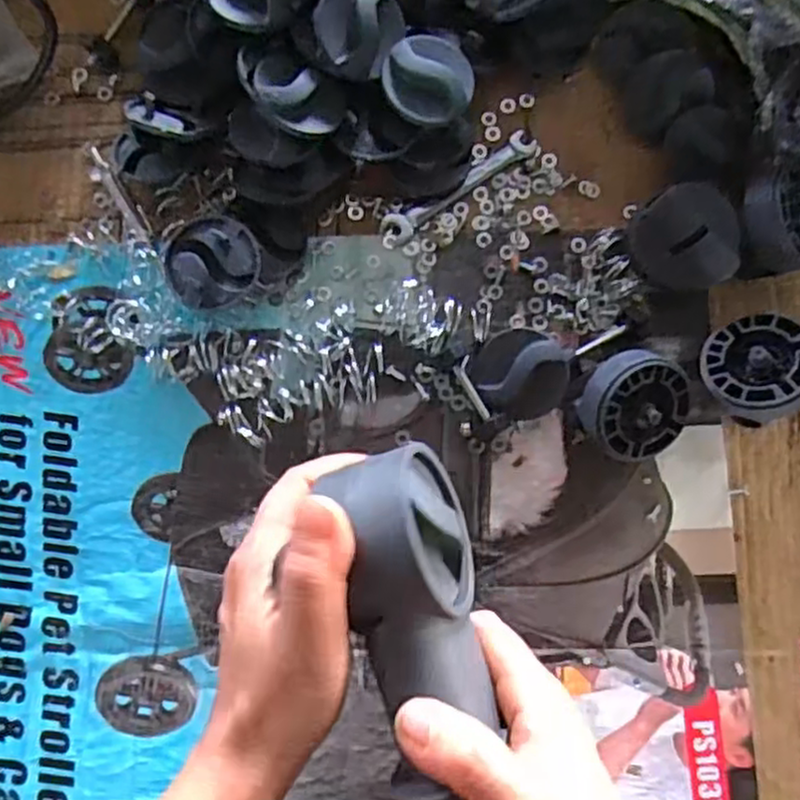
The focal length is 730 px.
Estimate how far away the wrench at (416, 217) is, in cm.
48.4
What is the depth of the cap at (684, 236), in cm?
45.3
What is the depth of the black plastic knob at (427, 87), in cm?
44.9
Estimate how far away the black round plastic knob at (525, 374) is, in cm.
45.5
